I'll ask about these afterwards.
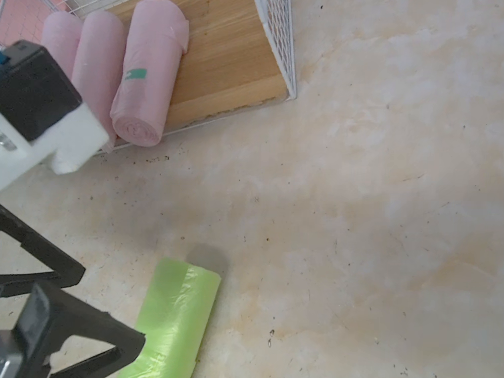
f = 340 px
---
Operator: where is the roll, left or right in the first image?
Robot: left
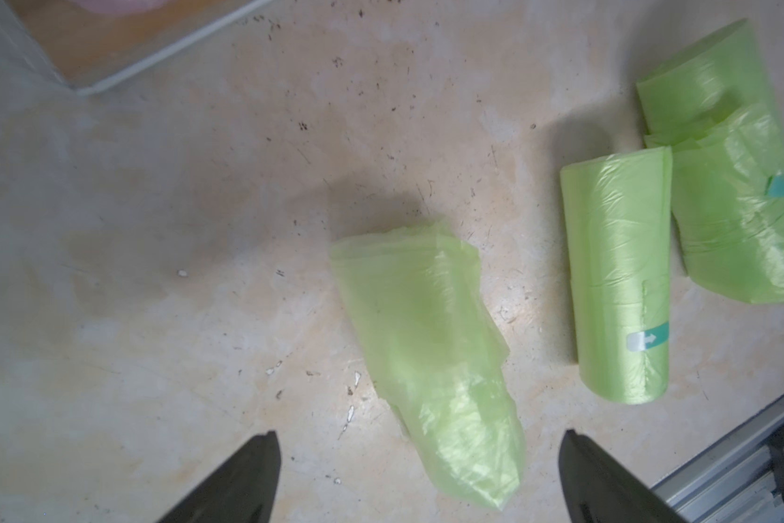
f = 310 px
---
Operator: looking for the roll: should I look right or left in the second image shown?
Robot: right
